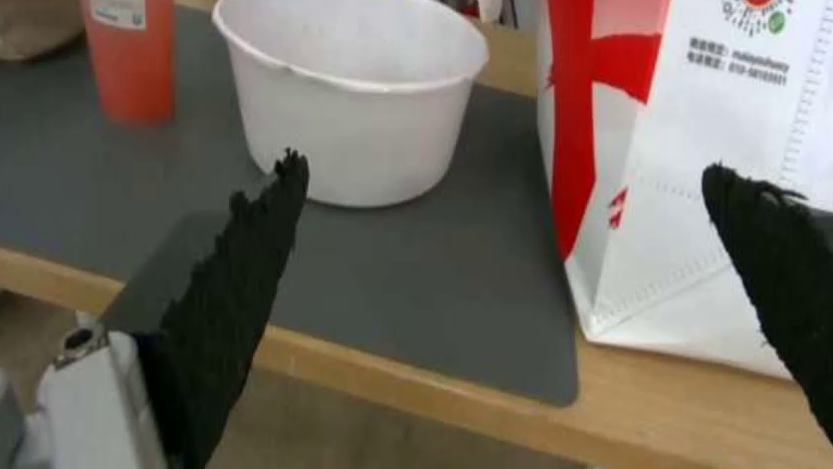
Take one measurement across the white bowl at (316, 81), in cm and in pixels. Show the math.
Physical size ≈ 18.6 cm
Edges: (228, 55), (461, 126)
Apparent size = sqrt((461 - 228)^2 + (126 - 55)^2) = 244 px
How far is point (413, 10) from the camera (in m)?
0.527
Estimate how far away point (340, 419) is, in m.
1.181
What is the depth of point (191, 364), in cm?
7.5
